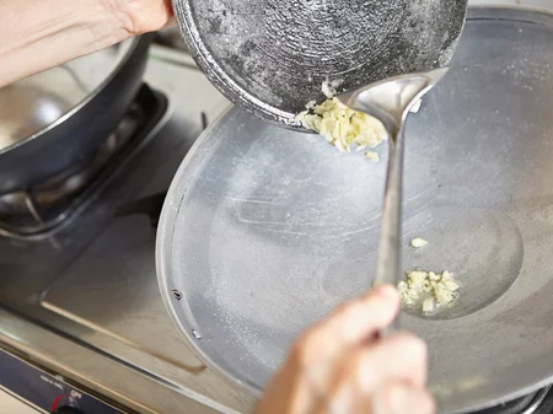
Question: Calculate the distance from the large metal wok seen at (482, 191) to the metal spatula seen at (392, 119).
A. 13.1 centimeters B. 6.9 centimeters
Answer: A.

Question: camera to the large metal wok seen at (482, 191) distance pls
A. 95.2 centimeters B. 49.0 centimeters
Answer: A.

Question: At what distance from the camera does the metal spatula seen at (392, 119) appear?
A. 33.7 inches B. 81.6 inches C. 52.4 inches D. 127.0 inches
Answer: A.

